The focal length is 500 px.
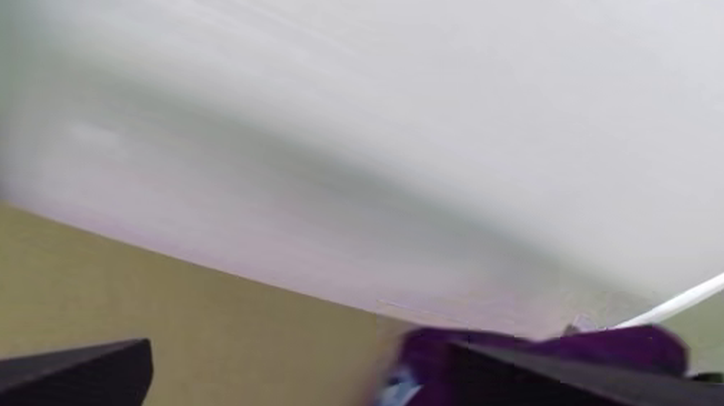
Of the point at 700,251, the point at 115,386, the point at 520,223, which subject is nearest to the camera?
the point at 115,386

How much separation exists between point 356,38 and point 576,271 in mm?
620

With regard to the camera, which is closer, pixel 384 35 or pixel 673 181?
pixel 384 35

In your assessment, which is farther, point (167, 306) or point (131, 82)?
point (167, 306)

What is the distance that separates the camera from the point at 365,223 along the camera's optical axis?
607 millimetres

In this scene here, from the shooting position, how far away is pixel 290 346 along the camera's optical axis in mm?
512

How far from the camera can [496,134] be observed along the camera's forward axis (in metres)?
0.50

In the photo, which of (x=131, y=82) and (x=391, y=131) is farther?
(x=391, y=131)

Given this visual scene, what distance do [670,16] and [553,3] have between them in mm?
132

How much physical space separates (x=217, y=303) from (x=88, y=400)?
0.43m

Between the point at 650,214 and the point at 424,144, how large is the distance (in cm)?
42.8

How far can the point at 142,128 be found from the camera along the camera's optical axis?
43.2cm

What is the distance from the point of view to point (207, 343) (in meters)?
0.45

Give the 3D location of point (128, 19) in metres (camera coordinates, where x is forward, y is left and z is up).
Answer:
(0.333, 0.175, 0.145)

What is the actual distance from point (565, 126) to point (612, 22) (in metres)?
0.14

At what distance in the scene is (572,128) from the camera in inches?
19.75

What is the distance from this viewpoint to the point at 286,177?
51.9 centimetres

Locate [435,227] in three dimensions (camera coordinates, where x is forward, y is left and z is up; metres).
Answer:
(0.634, -0.096, -0.031)

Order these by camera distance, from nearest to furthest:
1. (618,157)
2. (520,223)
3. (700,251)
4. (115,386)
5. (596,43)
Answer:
(115,386), (596,43), (618,157), (520,223), (700,251)

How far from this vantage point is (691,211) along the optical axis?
0.69 meters

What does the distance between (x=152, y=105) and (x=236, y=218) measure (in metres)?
0.19

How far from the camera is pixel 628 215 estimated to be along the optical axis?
670mm

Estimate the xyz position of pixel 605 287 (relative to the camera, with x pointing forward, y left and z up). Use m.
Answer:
(0.887, -0.486, -0.159)
